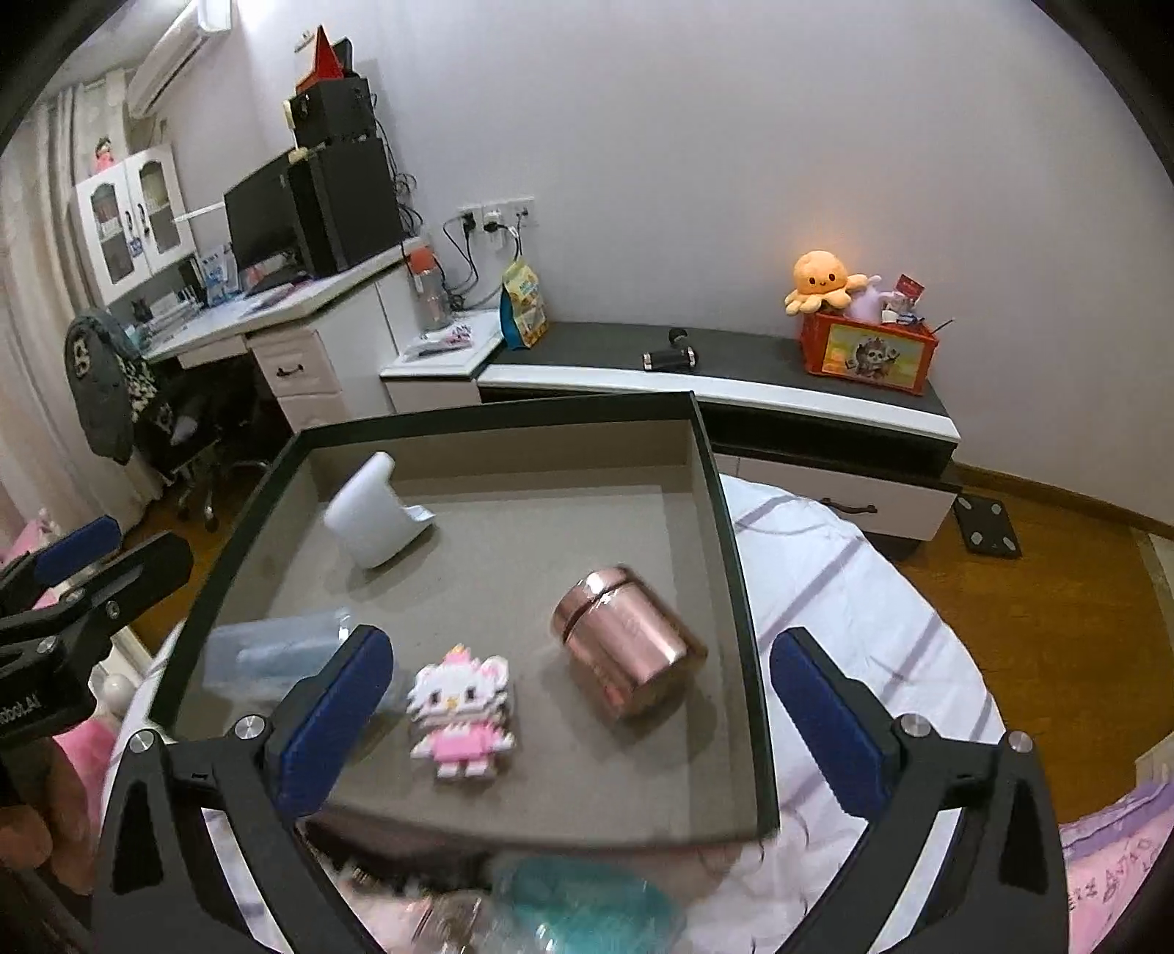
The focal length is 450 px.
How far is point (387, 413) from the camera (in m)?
1.188
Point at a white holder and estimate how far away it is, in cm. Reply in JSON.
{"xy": [365, 514], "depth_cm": 23.5}
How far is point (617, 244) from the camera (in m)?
1.072
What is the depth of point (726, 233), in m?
0.963
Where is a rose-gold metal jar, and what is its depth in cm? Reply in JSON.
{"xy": [633, 650], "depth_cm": 16.3}
